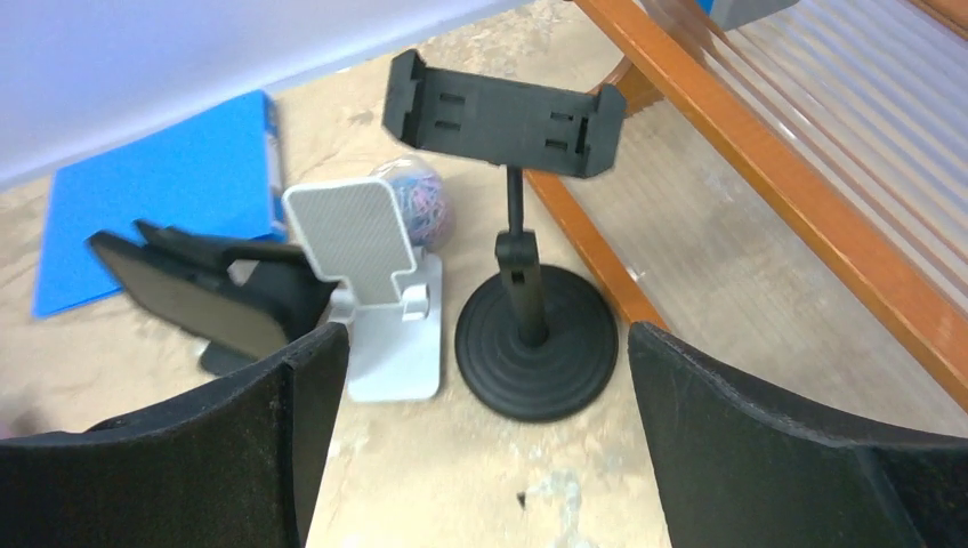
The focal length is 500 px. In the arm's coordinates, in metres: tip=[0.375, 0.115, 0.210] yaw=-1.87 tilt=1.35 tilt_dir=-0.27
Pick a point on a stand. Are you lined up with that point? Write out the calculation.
Stand: at (535, 337)
Going straight down, the gripper lands at: (540, 434)
Error right in the image ≈ 0.002 m
Error up in the image ≈ 0.053 m
Image right, in the arm's axes = (cos(yaw), sin(yaw)) = (cos(-1.87), sin(-1.87)) = (-0.295, -0.956)
Image up, in the arm's axes = (-sin(yaw), cos(yaw)) = (0.956, -0.295)
Move = error right * image right + error up * image up = 0.002 * (-0.295, -0.956) + 0.053 * (0.956, -0.295) = (0.050, -0.018) m
Target = tip + move = (0.375, 0.115) + (0.050, -0.018) = (0.425, 0.097) m
Distance to move = sqrt(0.050^2 + (-0.018)^2) = 0.053 m
Lined up (within 0.02 m)? 0.053 >= 0.02, so no
